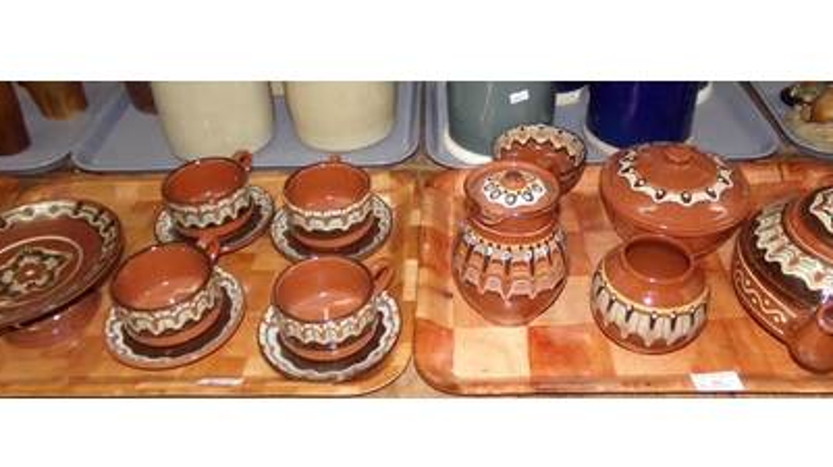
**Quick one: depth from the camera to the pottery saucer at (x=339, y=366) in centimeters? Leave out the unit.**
94.8

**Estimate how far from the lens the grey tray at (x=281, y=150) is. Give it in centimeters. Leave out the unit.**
127.9

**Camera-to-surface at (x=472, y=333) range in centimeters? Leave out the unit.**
101.0

